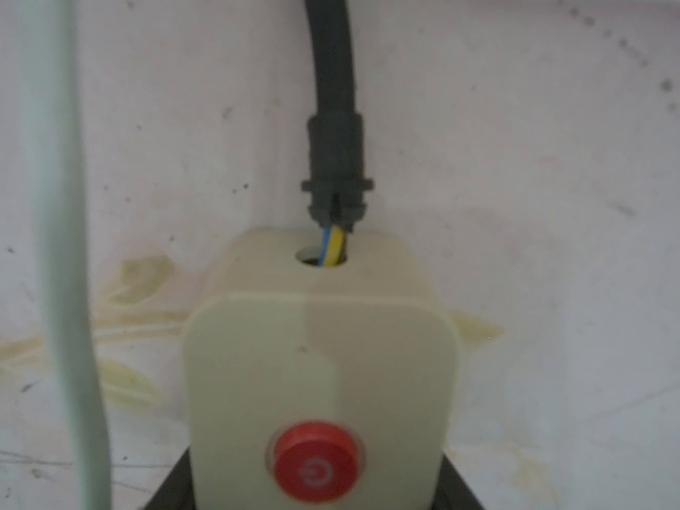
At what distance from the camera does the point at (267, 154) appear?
The point at (267, 154) sits about 0.075 meters away.
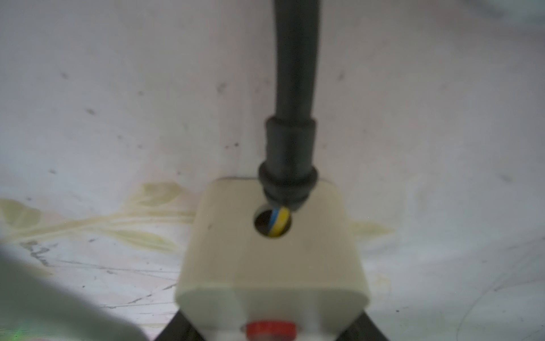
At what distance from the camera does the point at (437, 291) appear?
The point at (437, 291) sits about 0.122 meters away.
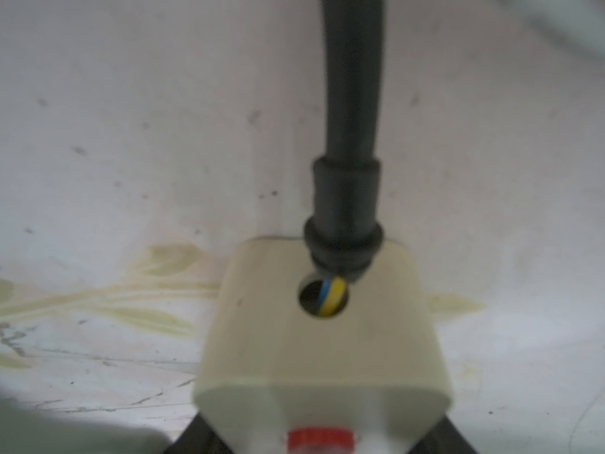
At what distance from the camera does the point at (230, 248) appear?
The point at (230, 248) sits about 0.064 meters away.
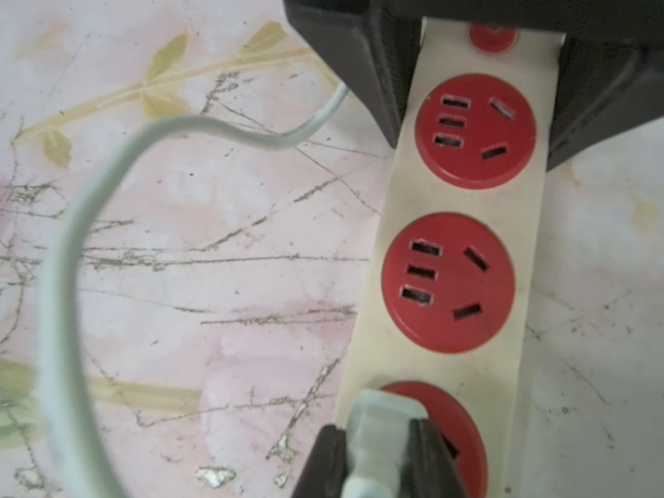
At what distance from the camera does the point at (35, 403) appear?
The point at (35, 403) sits about 0.171 meters away.
